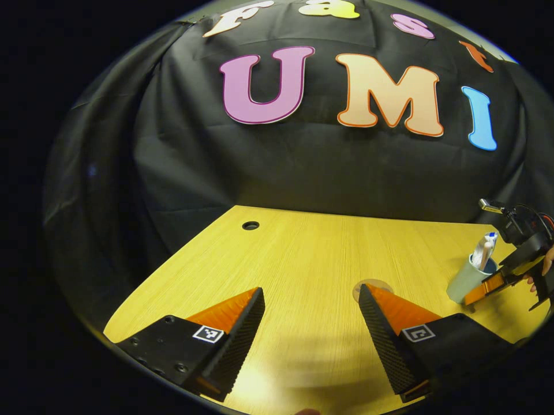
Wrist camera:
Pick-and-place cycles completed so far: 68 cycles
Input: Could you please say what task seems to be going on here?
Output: Another gripper on the right seems to be grasping or moving a container on the table.
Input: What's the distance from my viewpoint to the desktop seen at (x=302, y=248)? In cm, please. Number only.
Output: 44.2
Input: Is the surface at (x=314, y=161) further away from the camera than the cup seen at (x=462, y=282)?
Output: yes
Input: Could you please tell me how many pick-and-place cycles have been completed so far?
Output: 68 cycles
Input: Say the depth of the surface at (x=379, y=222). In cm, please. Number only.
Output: 53.2
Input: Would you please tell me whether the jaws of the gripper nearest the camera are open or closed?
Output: They are open.
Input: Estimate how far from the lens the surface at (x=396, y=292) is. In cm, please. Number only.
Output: 26.6
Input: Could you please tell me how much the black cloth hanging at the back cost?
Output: I'm sorry, but the photo can't show what the cloth cost.
